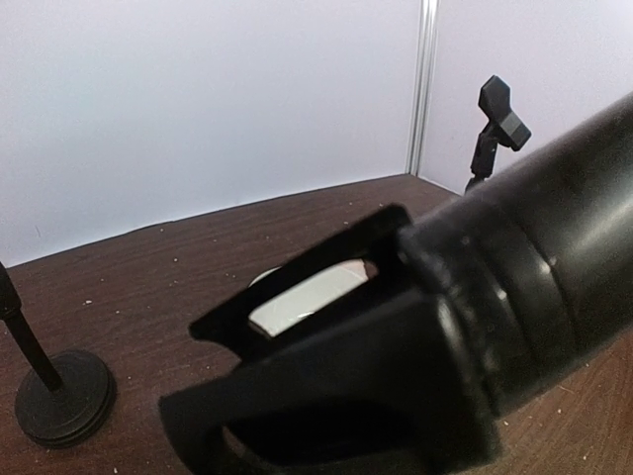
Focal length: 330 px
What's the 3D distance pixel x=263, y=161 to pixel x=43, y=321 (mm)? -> About 477 mm
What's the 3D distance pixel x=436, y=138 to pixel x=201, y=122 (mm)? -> About 579 mm
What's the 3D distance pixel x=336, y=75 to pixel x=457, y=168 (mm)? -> About 375 mm
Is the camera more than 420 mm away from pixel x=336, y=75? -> Yes
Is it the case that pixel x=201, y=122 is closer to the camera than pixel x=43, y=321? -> No
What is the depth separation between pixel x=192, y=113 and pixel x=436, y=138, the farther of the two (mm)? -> About 286 mm
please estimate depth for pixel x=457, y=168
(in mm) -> About 776 mm
